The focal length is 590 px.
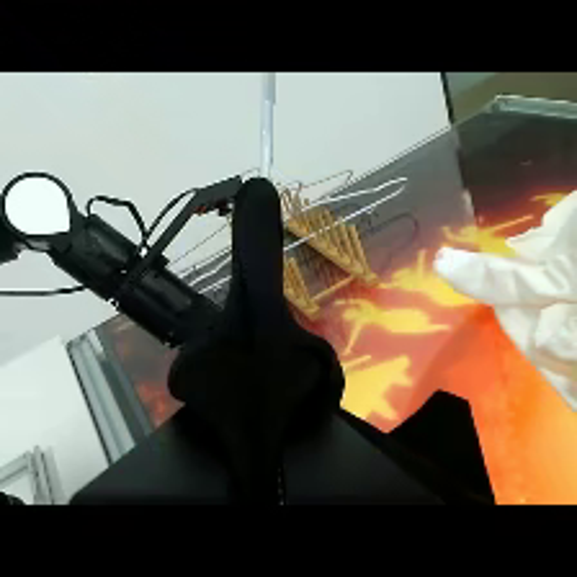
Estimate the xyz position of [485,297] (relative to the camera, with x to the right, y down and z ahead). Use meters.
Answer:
(0.296, -0.028, 0.742)

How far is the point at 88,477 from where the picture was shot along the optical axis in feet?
2.591

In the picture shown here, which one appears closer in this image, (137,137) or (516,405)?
(516,405)

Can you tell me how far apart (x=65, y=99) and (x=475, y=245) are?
2.474ft

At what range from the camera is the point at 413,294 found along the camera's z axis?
0.870m

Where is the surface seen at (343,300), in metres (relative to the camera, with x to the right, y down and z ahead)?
(0.147, -0.031, 0.925)

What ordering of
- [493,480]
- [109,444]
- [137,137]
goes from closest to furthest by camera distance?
[493,480]
[109,444]
[137,137]

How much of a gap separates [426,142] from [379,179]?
0.172m

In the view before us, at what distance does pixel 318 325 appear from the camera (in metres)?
0.893

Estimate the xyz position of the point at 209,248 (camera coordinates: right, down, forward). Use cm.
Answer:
(-8.7, -15.4, 128.0)

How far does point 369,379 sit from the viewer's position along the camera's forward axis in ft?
2.469

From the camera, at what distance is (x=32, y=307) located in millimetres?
1170

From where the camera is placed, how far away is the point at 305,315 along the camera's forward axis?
3.039 ft

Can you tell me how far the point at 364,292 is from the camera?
924mm

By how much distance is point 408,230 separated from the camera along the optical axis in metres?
1.038

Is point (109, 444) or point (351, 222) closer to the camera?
point (109, 444)

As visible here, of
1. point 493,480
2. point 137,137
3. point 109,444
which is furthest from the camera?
point 137,137

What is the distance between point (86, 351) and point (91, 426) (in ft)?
0.790

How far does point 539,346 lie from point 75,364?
76.0 centimetres

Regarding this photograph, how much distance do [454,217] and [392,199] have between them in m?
0.171

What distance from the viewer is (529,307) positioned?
0.701 m

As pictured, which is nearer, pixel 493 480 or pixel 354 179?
pixel 493 480

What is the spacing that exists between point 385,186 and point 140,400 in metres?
0.683
